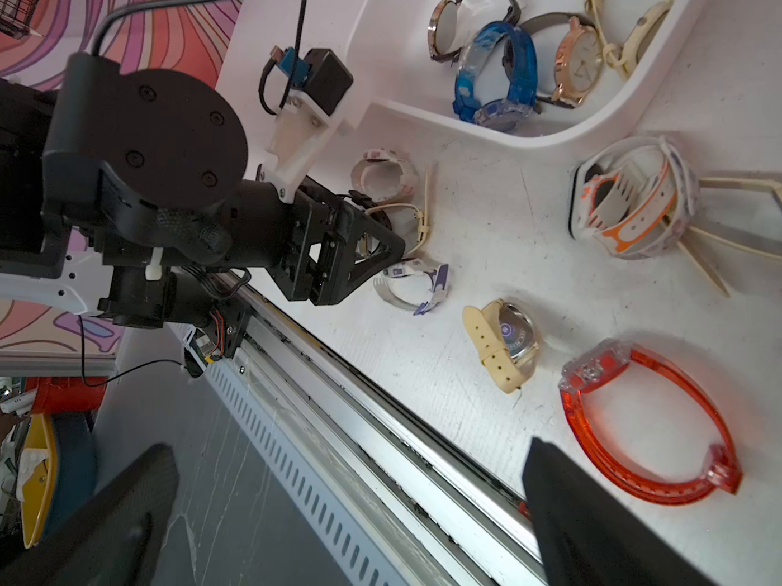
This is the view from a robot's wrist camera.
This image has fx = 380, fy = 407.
<question>Does hugging the right side of the frame give less or more clearance from the orange watch at <587, 372> than hugging the left side?</question>
<answer>less</answer>
<question>If the photo were rotated a quarter turn clockwise, would the orange watch at <587, 372> end up nearer the bottom or top?</question>
<answer>bottom</answer>
<question>Which side of the photo, bottom or top, should a crop start from so that the blue watch at <501, 114> disappears before the orange watch at <587, 372>?</question>
<answer>top</answer>
